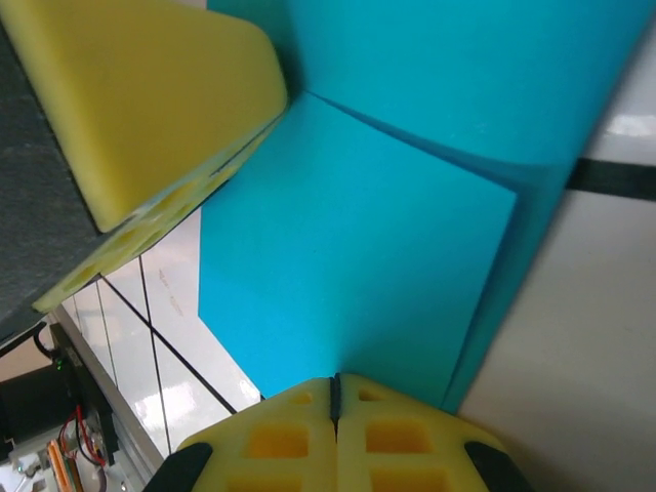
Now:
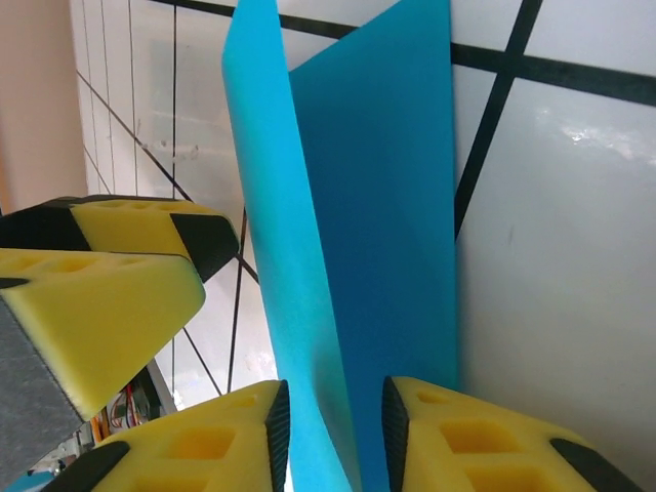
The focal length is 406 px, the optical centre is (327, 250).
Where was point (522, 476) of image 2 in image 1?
on the gripper
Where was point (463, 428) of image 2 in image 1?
on the gripper
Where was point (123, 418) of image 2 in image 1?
[79, 449]
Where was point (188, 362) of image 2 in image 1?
[116, 318]
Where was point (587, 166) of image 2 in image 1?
out of view
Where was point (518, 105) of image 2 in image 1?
out of view
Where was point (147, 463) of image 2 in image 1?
on the gripper
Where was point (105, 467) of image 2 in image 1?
on the gripper
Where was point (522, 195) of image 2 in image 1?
out of view
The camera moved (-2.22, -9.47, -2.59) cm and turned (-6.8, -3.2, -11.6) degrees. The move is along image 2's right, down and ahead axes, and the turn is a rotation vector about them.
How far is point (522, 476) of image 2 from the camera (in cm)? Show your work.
In image 1: it moves with the camera, so can't triangulate
Depth ≈ 5.7 cm
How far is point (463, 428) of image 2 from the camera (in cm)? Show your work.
In image 1: it moves with the camera, so can't triangulate
Depth ≈ 7.0 cm
